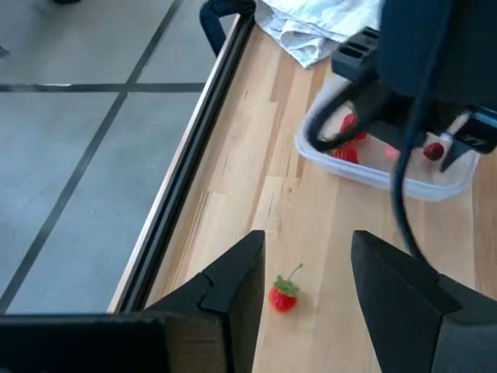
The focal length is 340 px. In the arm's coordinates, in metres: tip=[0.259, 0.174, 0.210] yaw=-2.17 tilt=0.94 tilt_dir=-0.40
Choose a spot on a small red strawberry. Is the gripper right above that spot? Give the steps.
Small red strawberry: pixel (283, 295)
Where the gripper would land: (363, 343)
Gap right in the picture ≈ -0.068 m
Gap up in the picture ≈ 0.042 m
Picture right, in the arm's axes = (cos(yaw), sin(yaw)) = (cos(-2.17), sin(-2.17)) = (-0.564, -0.826)
Picture up, in the arm's axes = (-sin(yaw), cos(yaw)) = (0.826, -0.564)
Move = gap right × picture right + gap up × picture up = -0.068 × (-0.564, -0.826) + 0.042 × (0.826, -0.564) = (0.073, 0.032) m
New position = tip + move = (0.259, 0.174) + (0.073, 0.032) = (0.332, 0.206) m
Distance to move = √(0.073² + 0.032²) = 0.080 m
Lined up (within 0.02 m)? 0.080 ≥ 0.02, so no
